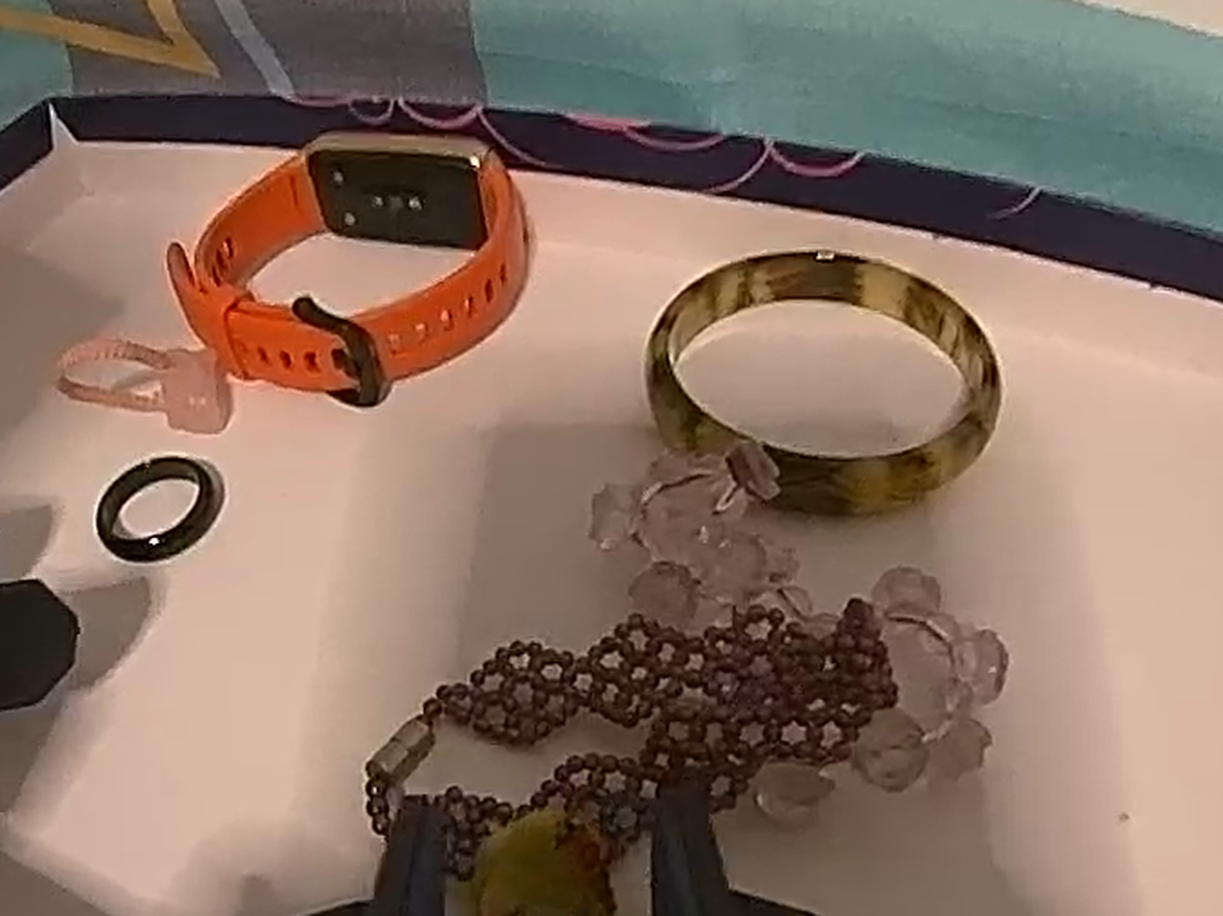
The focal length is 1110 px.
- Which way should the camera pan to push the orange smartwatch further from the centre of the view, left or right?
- right
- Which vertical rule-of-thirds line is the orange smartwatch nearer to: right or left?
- left
